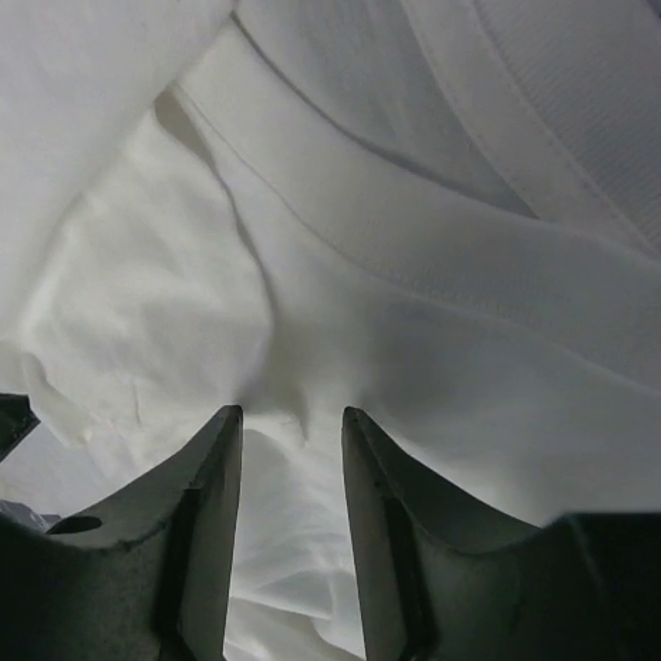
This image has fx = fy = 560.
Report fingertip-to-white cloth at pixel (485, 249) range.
Roughly 2.7 in.
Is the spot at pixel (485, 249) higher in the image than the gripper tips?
Yes.
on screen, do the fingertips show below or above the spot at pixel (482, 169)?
Below.
